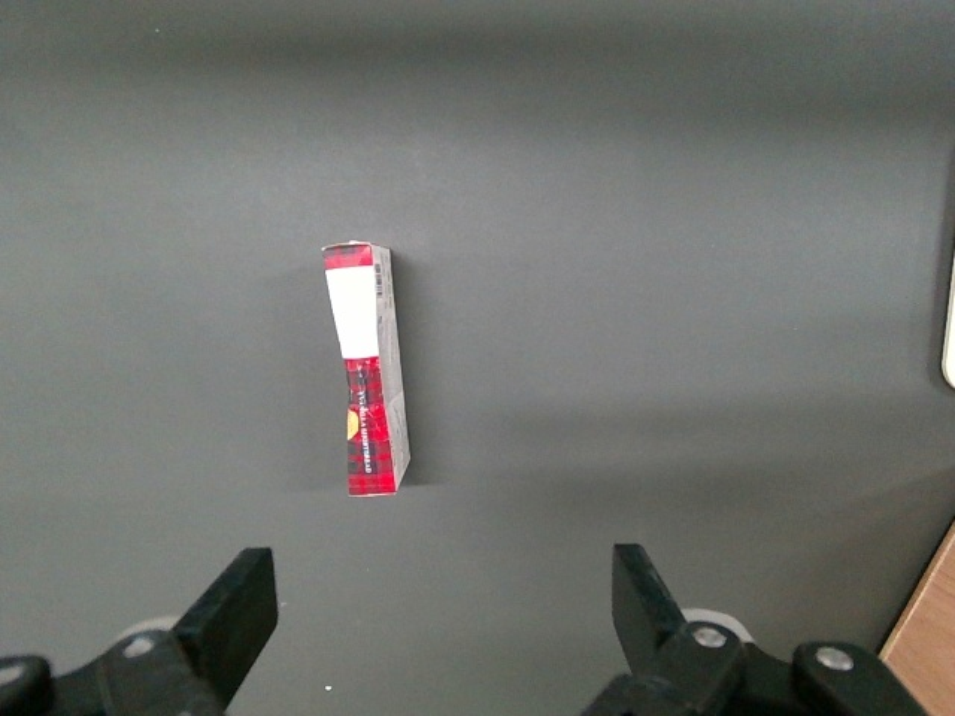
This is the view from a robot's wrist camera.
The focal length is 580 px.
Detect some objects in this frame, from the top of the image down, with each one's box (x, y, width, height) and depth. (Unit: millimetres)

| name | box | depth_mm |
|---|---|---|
| red and white box | [322, 242, 88, 253] | 434 |
| white plastic object | [682, 609, 73, 34] | 604 |
| white plastic object | [113, 615, 68, 28] | 615 |

